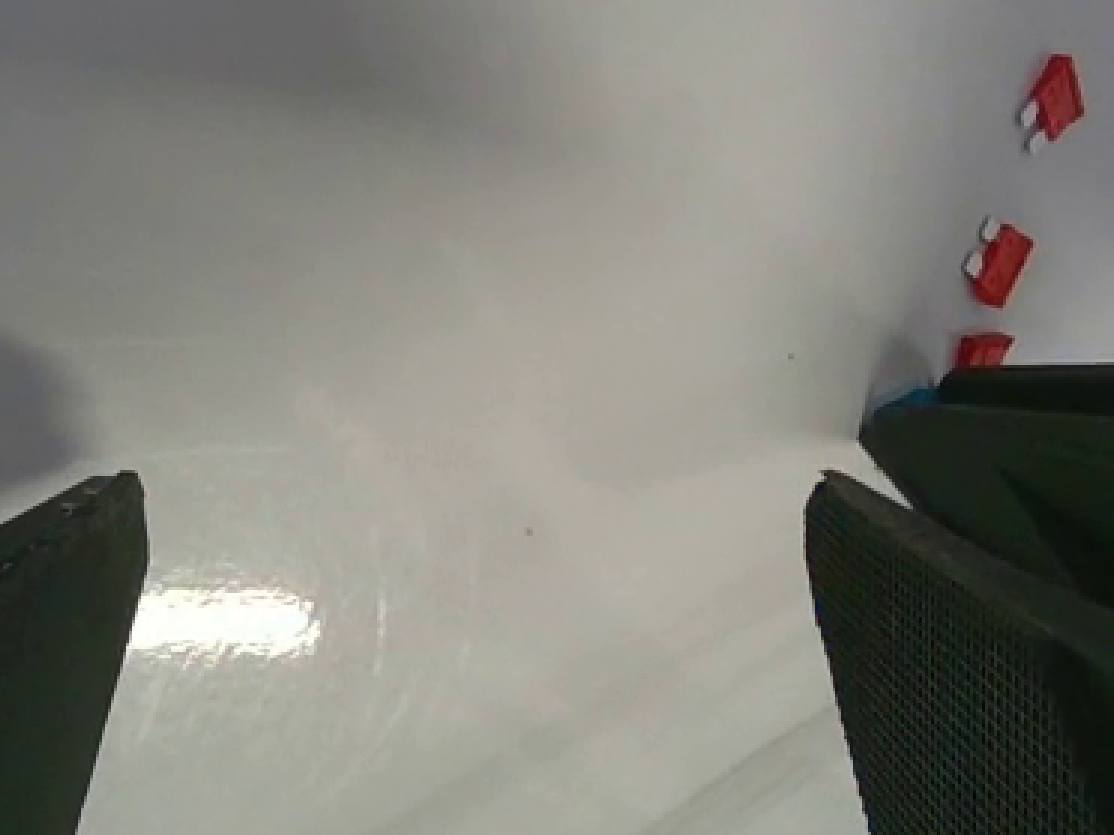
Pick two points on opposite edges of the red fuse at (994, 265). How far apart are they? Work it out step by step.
True size: about 2.0 cm
Endpoints: (979, 298), (1013, 228)
Size in the image = sqrt((1013 - 979)^2 + (298 - 228)^2) = 78 px
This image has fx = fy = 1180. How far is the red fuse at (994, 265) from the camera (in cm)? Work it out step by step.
Distance = focal length * true size / size in the image = 1180 * 2.0 / 78 = 30.3 cm
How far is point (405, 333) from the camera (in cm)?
18.4
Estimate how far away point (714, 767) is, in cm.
28.1
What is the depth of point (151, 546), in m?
0.167
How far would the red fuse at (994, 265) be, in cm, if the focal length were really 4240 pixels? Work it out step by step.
Distance = focal length * true size / size in the image = 4240 * 2.0 / 78 = 108.7 cm
